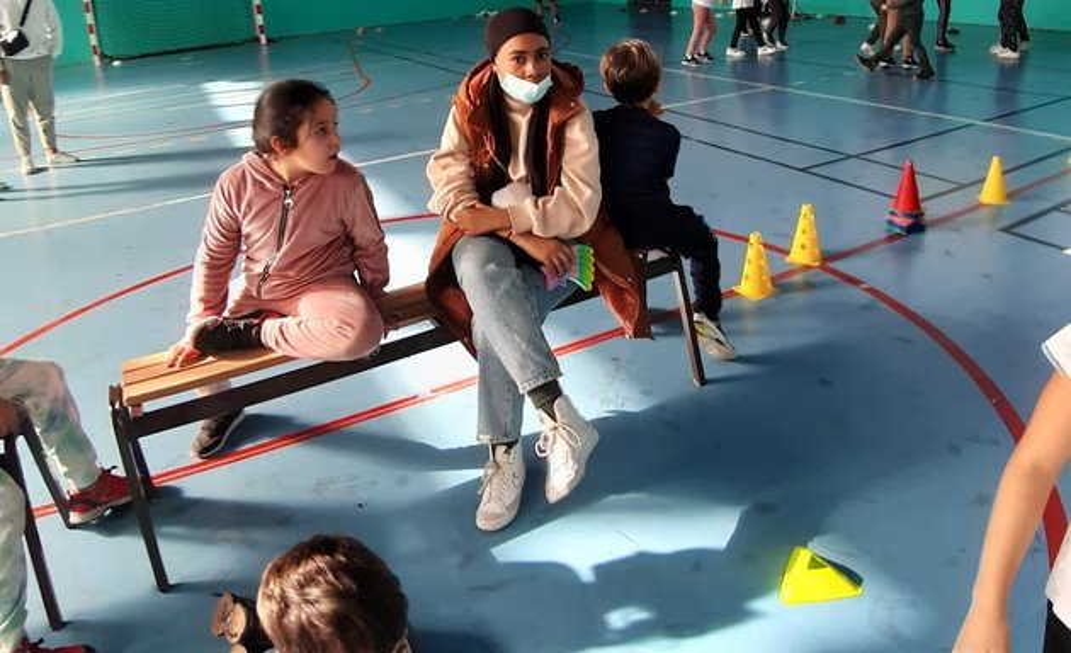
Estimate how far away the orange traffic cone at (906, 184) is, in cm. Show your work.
Edge pixels: (906, 160), (915, 213)
Real size ≈ 25.7 cm
Size in pixels = √((915 - 906)² + (213 - 160)²) = 54 px
Focal length ≈ 840 px
Distance = focal length · real size / size in pixels = 840 · 25.7 / 54 = 399.8 cm
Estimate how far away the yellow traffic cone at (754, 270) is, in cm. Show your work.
Edge pixels: (760, 233), (743, 296)
Real size ≈ 27.3 cm
Size in pixels = √((760 - 743)² + (296 - 233)²) = 65 px
Distance = focal length · real size / size in pixels = 840 · 27.3 / 65 = 352.8 cm
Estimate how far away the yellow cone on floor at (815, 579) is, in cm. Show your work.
Edge pixels: (778, 588), (862, 588)
Real size ≈ 19.6 cm
Size in pixels = 862 - 778 = 84 px
Distance = focal length · real size / size in pixels = 840 · 19.6 / 84 = 196.0 cm
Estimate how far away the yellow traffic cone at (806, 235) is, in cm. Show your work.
Edge pixels: (811, 204), (795, 265)
Real size ≈ 28.0 cm
Size in pixels = √((811 - 795)² + (265 - 204)²) = 63 px
Distance = focal length · real size / size in pixels = 840 · 28.0 / 63 = 373.3 cm
